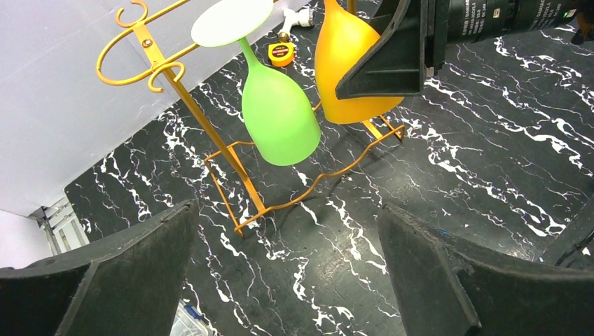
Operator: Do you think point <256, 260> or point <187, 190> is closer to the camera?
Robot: point <256, 260>
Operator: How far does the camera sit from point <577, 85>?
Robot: around 540 millimeters
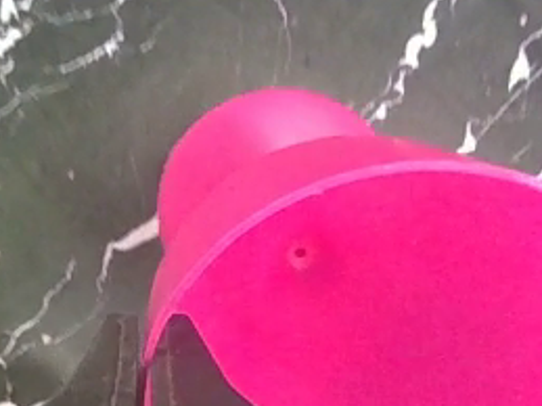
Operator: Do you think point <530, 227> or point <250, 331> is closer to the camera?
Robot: point <530, 227>
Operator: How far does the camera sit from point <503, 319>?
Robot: around 162 millimeters
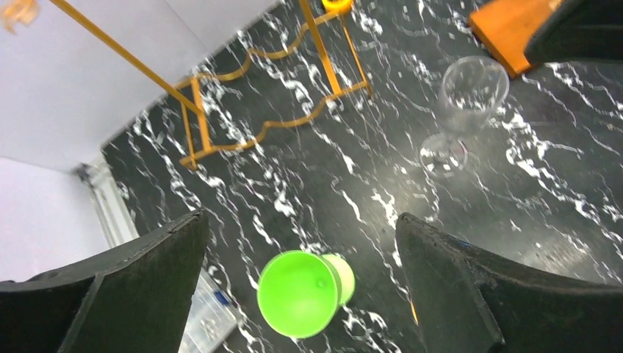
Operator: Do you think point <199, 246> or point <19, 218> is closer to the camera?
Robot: point <199, 246>
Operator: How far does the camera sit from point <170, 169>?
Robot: around 598 millimeters
